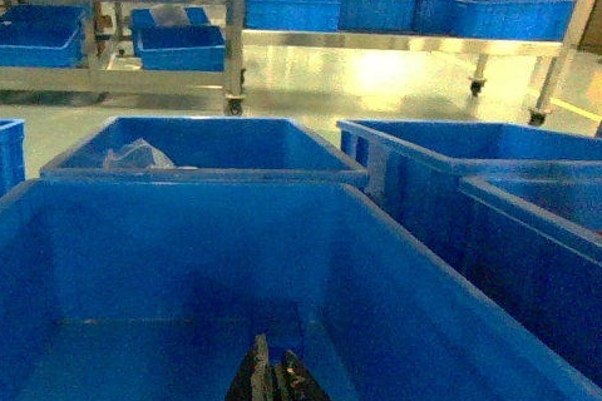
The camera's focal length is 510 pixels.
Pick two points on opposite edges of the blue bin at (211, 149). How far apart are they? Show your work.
Physical span ≈ 34.5 cm
Edge pixels: (74, 145), (341, 153)
Apparent span = √((341 − 74)² + (153 − 145)²) = 267 px
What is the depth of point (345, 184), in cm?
50.1
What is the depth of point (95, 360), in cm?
48.3
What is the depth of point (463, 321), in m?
0.275
